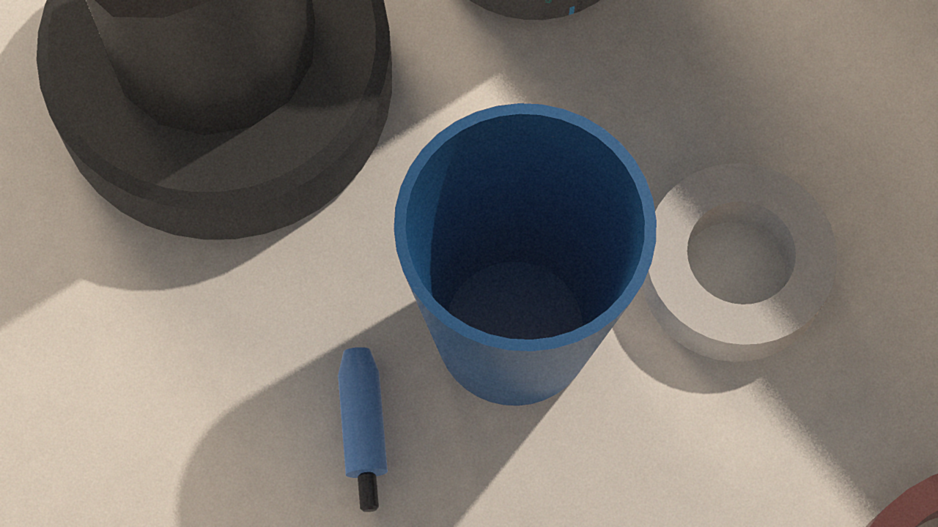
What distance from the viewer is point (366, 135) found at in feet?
1.92

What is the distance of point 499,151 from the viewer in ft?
1.73

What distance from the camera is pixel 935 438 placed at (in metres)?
0.58

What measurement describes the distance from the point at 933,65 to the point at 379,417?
208mm

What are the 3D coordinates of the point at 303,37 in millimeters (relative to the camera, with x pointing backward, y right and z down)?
(-560, -47, -64)

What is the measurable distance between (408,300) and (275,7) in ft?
0.37

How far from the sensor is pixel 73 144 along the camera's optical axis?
575 mm

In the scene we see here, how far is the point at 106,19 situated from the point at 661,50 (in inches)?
7.37

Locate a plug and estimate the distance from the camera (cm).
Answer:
[362,423], 57.0 cm

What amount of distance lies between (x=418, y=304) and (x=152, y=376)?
0.11 metres

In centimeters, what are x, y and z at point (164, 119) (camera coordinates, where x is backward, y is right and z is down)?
(-57.0, -8.8, -4.2)

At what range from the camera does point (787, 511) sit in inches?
22.67

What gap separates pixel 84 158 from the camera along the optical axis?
574 mm

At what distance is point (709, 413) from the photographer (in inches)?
23.02

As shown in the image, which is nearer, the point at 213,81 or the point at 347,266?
the point at 213,81

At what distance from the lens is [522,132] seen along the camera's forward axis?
0.52 m
